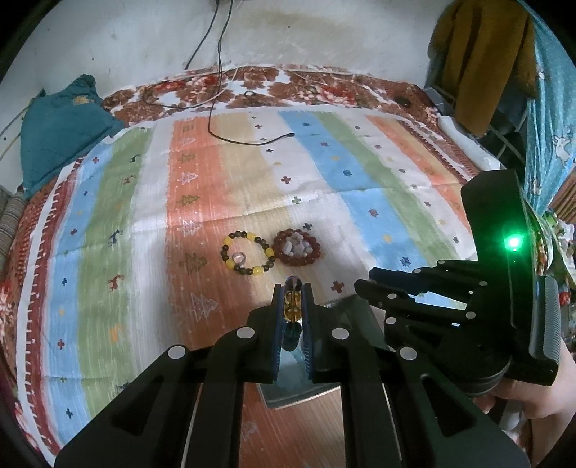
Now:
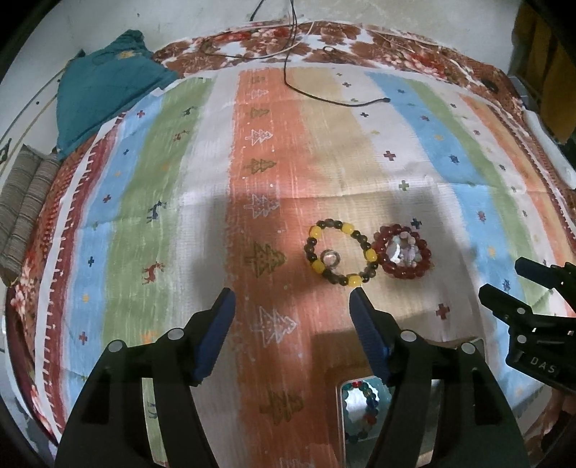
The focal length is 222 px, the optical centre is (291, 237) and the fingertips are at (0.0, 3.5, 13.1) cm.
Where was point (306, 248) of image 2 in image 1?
[221, 253]
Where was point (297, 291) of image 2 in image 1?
[216, 282]
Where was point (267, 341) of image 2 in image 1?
[198, 317]
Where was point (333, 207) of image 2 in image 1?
[240, 223]
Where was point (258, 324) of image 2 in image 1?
[191, 306]
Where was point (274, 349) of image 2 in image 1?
[204, 322]
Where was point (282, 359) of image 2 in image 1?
[210, 329]
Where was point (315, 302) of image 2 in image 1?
[229, 288]
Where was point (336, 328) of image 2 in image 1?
[246, 304]
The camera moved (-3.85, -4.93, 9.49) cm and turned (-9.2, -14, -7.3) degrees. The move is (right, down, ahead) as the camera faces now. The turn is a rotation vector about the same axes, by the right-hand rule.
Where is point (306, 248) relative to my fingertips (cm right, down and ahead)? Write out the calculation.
Match in image 1: (221, 253)
Lens distortion: small
Without the rotation = (221, 253) rotated by (9.2, 14, 7.3) degrees = (278, 212)
Parallax in y = 212 - 248 = -36 px
Pixels from centre = 212 - 237 = -25 px
Depth = (focal length * move down - pixels from centre * move ahead) / parallax = (222 * (-4.93) - (-25) * 9.49) / (-36) = (-1094.46 - (-237.25)) / (-36) = -857.21 / (-36) = 23.8 cm
Right of the camera = (x - centre x) * depth / focal length = (306 - 291) * 23.8 / 222 = 1.6 cm
Down from the camera = (y - centre y) * depth / focal length = (248 - 237) * 23.8 / 222 = 1.2 cm
Offset = (right, down, depth) - fingertips = (1.6, 1.2, 23.8) - (0.0, 3.5, 13.1) = (1.6, -2.3, 10.7) cm
Between the fingers? no
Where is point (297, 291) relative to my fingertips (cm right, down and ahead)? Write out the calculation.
Match in image 1: (216, 282)
Lens distortion: small
Without the rotation = (216, 282) rotated by (9.2, 14, 7.3) degrees = (271, 238)
Parallax in y = 238 - 291 = -53 px
Pixels from centre = 238 - 237 = 1 px
Depth = (focal length * move down - pixels from centre * move ahead) / parallax = (222 * (-4.93) - 1 * 9.49) / (-53) = (-1094.46 - 9.49) / (-53) = -1103.95 / (-53) = 20.8 cm
Right of the camera ~ 0.5 cm
Down from the camera ~ 5.2 cm
Offset = (right, down, depth) - fingertips = (0.5, 5.2, 20.8) - (0.0, 3.5, 13.1) = (0.5, 1.7, 7.7) cm
Between the fingers? no
